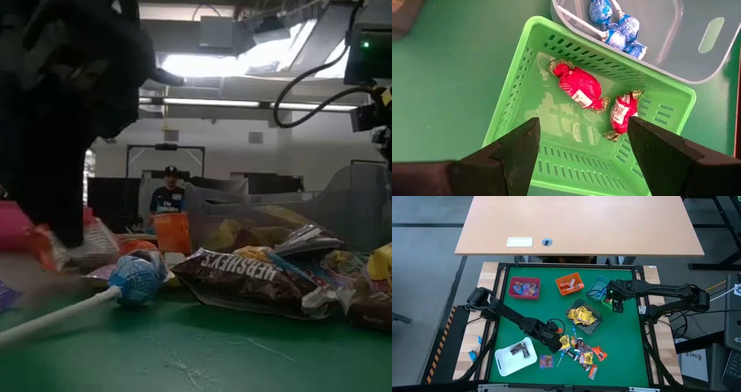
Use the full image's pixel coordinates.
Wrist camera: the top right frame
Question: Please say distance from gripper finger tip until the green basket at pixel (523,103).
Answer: Approximately 8.2 centimeters.

